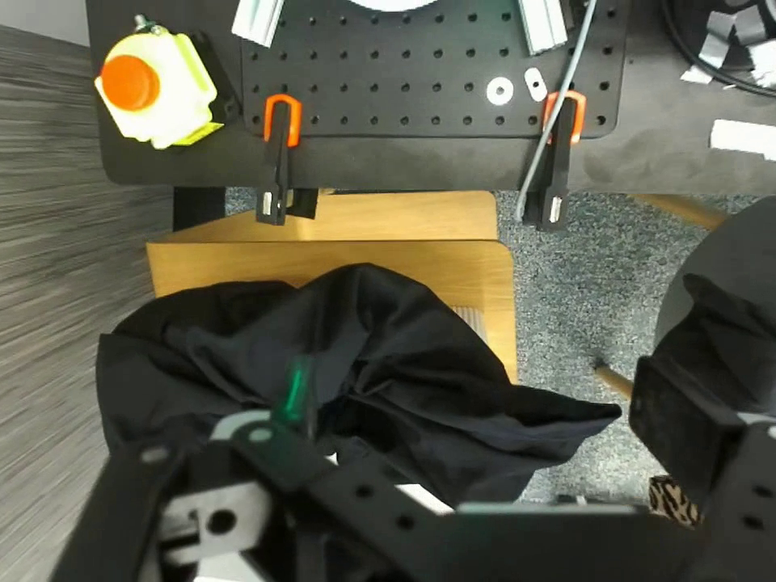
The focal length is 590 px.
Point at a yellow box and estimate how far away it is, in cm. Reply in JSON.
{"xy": [171, 97], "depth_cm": 46.5}
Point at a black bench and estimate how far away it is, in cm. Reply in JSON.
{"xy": [410, 166], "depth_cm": 49.7}
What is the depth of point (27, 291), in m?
0.773
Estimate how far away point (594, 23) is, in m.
0.435
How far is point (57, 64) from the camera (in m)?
0.766
